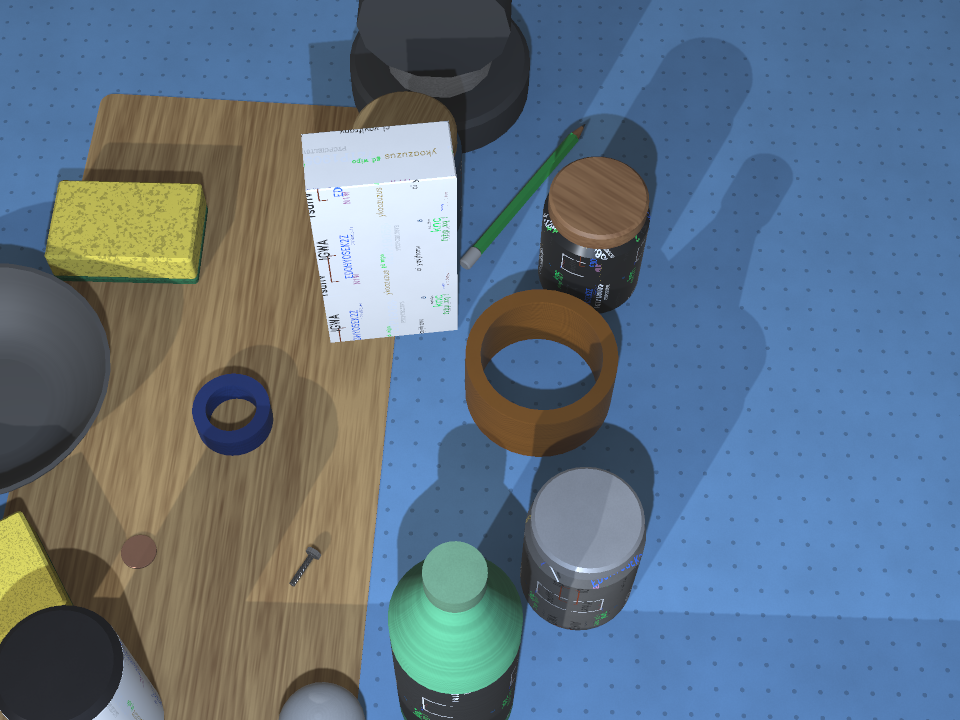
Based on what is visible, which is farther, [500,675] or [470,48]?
[470,48]

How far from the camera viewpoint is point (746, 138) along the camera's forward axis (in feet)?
3.39

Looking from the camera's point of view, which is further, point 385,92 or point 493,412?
point 385,92

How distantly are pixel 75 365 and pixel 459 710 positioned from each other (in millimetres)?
355

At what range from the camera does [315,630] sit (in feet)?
2.81

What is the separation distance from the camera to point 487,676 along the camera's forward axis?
0.70m

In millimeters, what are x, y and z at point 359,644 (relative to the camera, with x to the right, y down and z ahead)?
(-71, 168, 854)

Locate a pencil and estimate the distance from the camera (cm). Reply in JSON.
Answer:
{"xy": [520, 199], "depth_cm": 99.6}

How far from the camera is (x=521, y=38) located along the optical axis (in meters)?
1.03

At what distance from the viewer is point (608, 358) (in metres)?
0.89

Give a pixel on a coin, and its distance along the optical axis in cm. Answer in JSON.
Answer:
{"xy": [138, 551], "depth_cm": 87.8}

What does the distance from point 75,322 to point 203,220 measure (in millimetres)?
116

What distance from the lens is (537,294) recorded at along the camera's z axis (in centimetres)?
91.4

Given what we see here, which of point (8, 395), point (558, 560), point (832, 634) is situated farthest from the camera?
point (8, 395)

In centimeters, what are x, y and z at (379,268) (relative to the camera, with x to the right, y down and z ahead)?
(-6.1, -5.6, 87.6)

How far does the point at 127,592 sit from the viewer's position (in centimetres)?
86.7

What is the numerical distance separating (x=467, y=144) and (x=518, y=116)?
1.90 inches

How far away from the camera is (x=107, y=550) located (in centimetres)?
88.0

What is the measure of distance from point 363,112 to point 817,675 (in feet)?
1.45
